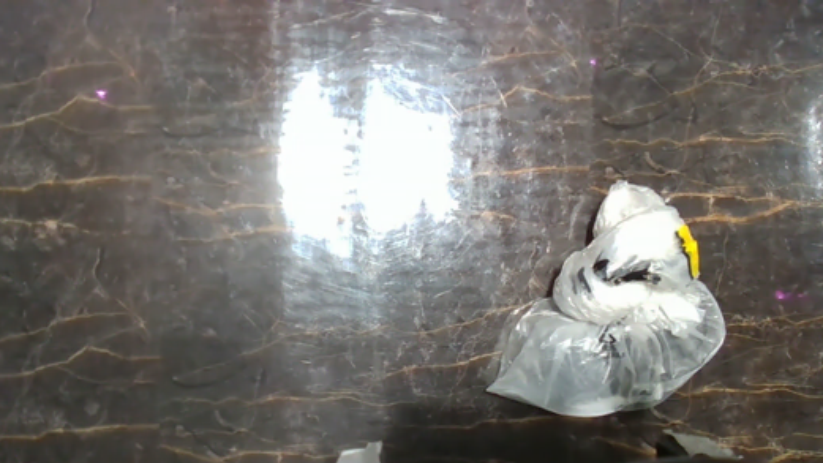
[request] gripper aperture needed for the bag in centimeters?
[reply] 12.0
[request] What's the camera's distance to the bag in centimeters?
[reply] 36.3
